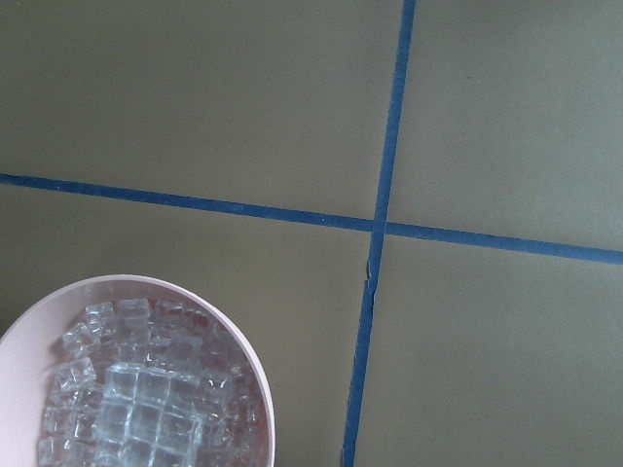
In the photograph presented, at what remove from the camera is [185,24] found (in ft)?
1.36

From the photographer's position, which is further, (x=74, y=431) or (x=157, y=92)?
(x=157, y=92)

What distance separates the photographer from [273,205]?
1.264 feet

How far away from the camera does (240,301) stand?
379 mm

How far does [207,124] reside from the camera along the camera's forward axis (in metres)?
0.40

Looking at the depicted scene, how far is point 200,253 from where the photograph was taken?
0.39m

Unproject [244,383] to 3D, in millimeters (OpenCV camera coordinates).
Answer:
(-48, 108, 319)

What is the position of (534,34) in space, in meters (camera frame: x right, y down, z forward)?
(0.186, -0.166, 0.376)

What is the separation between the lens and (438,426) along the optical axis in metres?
0.35

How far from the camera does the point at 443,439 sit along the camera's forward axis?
349 millimetres

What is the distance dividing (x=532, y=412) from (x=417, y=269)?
0.14 meters

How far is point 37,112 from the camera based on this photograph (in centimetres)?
42.1

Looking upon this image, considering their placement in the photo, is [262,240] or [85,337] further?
[262,240]

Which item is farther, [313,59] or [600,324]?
[313,59]

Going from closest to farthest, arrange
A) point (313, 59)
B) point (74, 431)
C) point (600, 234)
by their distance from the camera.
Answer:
point (74, 431)
point (600, 234)
point (313, 59)

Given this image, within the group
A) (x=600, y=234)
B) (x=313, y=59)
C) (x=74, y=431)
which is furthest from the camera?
(x=313, y=59)

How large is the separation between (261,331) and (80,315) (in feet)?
0.45

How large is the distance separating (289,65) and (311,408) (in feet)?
0.96

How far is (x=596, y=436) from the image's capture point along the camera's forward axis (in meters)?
0.34

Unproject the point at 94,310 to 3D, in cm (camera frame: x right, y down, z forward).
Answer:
(-16.1, 5.8, 33.4)

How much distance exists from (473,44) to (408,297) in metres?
0.22

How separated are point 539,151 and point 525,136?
0.054ft

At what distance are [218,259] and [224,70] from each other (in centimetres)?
17.0
